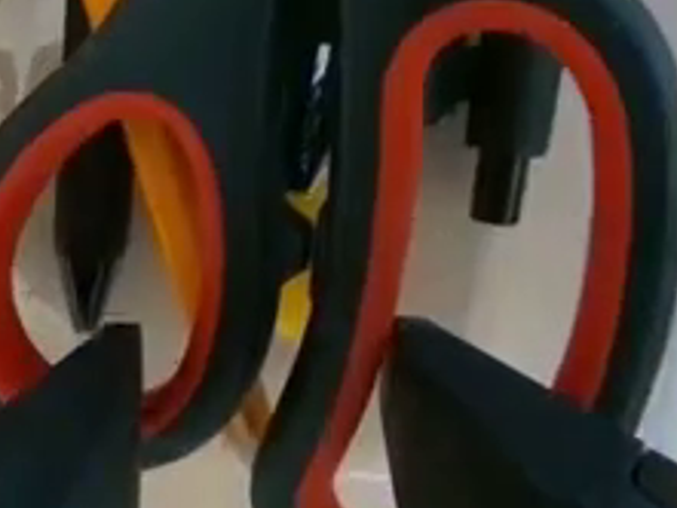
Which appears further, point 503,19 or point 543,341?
point 543,341

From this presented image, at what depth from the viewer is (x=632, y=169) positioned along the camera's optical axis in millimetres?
94

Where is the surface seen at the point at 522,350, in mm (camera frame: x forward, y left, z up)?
(134, -22, -12)

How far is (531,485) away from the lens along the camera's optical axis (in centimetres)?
7.3

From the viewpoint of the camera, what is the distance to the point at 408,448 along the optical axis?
97 millimetres

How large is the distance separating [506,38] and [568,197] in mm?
24

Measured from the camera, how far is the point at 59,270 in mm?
116

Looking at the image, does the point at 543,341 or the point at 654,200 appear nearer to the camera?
the point at 654,200

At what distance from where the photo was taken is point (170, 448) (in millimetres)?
100

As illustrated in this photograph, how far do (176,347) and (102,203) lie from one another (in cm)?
2.4

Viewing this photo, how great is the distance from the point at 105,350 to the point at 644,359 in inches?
1.95

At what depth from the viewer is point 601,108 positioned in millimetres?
93

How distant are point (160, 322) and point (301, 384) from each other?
3.2cm

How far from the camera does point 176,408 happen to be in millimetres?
99

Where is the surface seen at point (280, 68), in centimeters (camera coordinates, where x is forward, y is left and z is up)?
(9.4, 0.6, 1.8)

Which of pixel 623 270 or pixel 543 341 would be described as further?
pixel 543 341

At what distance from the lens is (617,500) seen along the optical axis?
71 mm

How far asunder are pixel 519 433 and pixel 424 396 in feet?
0.043

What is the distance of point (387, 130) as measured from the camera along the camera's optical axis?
93 mm

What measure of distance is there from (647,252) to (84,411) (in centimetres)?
5.2

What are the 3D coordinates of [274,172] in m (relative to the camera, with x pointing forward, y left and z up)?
(0.096, 0.006, 0.008)
